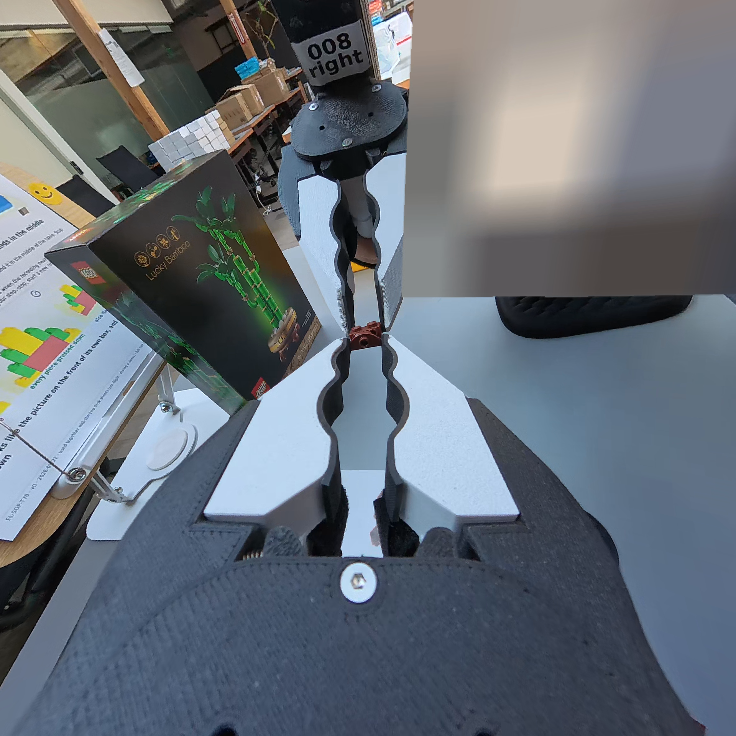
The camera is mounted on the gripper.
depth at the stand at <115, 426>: 28 cm
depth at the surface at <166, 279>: 27 cm
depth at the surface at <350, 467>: 33 cm
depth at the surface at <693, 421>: 26 cm
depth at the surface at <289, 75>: 495 cm
